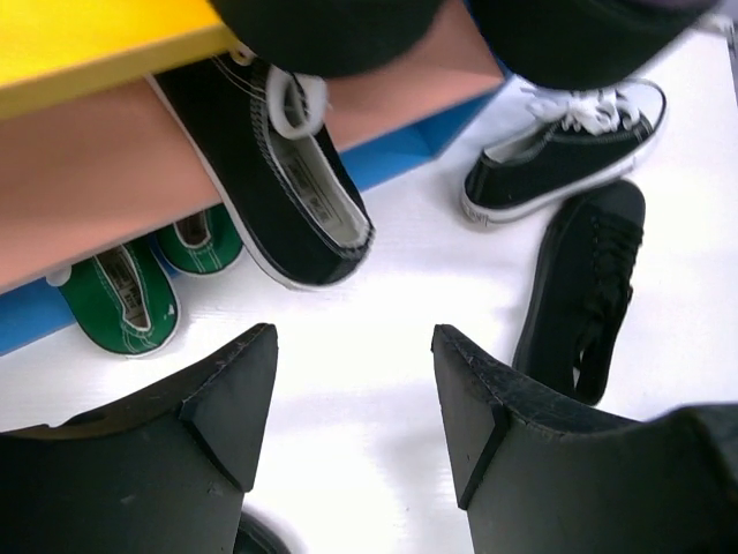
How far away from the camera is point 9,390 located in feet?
1.075

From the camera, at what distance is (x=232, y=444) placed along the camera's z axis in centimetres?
10.3

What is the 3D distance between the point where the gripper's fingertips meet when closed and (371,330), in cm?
25.6

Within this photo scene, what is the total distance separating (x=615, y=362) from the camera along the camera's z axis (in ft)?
1.518

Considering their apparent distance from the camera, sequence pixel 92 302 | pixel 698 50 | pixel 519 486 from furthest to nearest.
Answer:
pixel 698 50, pixel 92 302, pixel 519 486

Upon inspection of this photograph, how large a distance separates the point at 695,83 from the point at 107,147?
0.658 meters

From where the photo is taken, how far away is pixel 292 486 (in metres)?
0.366

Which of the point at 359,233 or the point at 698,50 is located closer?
the point at 359,233

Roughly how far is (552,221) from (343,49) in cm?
39.7

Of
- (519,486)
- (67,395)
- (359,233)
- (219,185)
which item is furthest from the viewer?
(67,395)

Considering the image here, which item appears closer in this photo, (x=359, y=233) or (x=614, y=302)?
(x=359, y=233)

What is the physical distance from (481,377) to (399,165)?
0.356 meters

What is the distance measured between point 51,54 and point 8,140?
153 mm

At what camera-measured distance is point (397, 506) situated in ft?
1.260

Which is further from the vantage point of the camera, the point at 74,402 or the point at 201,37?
the point at 74,402

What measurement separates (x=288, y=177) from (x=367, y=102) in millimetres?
106

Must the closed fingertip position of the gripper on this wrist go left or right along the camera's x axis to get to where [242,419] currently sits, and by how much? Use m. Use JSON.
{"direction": "left", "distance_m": 0.026}

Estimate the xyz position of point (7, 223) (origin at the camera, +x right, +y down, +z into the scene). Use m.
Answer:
(-0.180, -0.030, 0.220)

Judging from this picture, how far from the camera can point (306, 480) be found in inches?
14.54

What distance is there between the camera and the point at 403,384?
0.403 meters

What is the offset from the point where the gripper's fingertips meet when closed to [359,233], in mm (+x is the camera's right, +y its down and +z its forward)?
(0, -37, 37)

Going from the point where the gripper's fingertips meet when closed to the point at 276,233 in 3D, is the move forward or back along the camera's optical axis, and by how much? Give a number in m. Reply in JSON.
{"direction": "forward", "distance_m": 0.061}

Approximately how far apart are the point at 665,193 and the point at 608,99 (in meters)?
0.162

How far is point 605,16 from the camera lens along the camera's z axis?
0.406ft

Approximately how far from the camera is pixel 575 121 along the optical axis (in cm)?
40.8

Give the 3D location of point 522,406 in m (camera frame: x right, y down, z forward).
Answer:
(0.026, 0.022, 0.079)

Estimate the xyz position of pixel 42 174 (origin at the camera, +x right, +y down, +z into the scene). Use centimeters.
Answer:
(-16.8, -5.5, 22.7)
